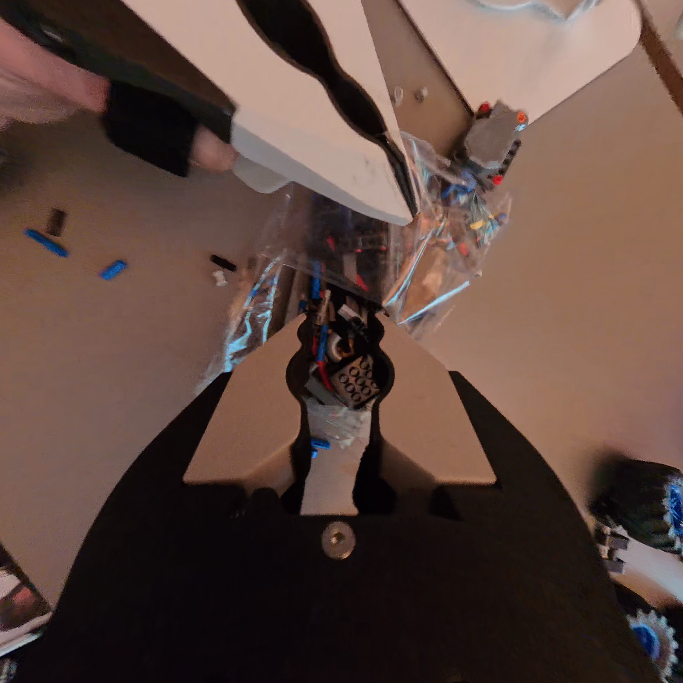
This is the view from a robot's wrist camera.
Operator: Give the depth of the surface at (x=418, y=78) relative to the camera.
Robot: 21.2 centimetres
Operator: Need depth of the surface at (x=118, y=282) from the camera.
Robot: 18.5 centimetres
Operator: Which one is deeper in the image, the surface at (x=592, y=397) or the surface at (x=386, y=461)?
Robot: the surface at (x=592, y=397)
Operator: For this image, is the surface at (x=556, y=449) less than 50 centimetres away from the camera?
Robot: yes
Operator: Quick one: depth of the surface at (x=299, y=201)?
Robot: 19.1 centimetres
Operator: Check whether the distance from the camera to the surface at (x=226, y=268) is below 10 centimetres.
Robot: no
